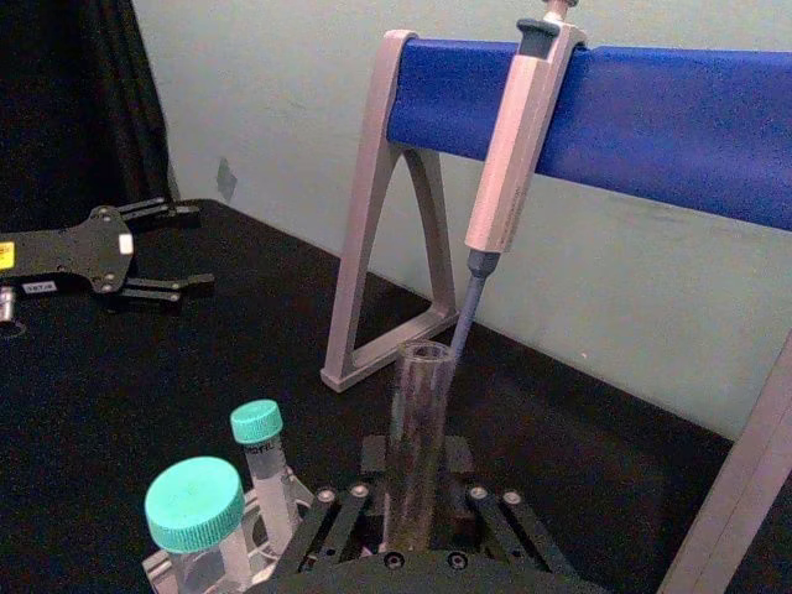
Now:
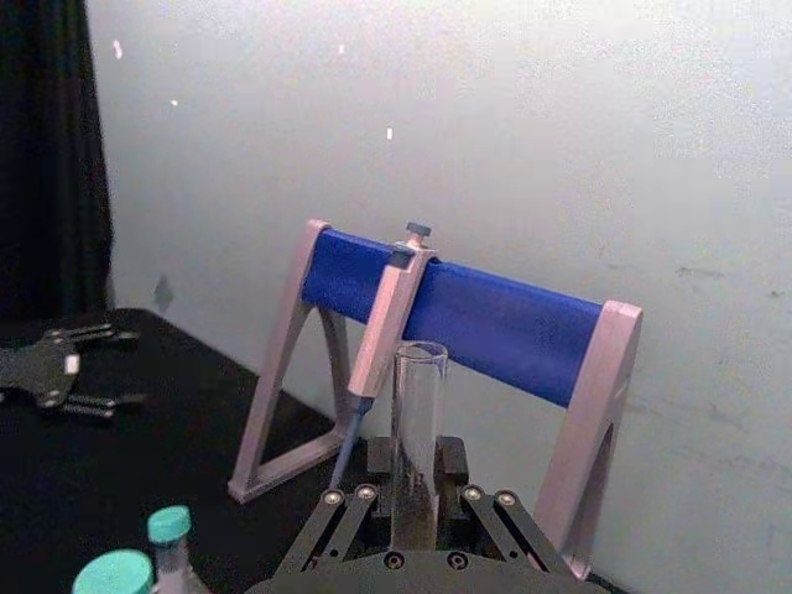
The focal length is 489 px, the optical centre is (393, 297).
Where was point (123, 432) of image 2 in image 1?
[202, 323]
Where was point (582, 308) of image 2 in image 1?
out of view
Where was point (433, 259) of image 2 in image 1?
[580, 44]
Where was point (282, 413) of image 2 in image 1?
[371, 293]
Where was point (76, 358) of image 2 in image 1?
[129, 237]
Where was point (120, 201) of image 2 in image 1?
[165, 79]
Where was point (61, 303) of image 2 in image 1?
[128, 202]
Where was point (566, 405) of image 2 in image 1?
out of view
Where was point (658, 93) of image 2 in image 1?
out of view
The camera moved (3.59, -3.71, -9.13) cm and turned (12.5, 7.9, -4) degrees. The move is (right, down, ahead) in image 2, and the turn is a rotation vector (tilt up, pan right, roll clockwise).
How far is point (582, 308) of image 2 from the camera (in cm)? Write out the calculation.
Same point in image 1: out of view, so can't triangulate
Depth ≈ 30.6 cm
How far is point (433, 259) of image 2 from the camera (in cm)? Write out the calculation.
Same point in image 1: (580, 44)
Lens distortion: small
Without the rotation = (580, 44) rotated by (-12.5, -7.9, 4) degrees = (506, 184)
Disparity in y = 184 - 259 = -75 px
Pixels from centre = 184 - 297 = -113 px
Depth = (focal length × move down - pixels from centre × move ahead) / disparity = (489 × (-3.71) - (-113) × (-9.13)) / (-75) = (-1814.19 - 1031.69) / (-75) = -2845.88 / (-75) = 37.9 cm
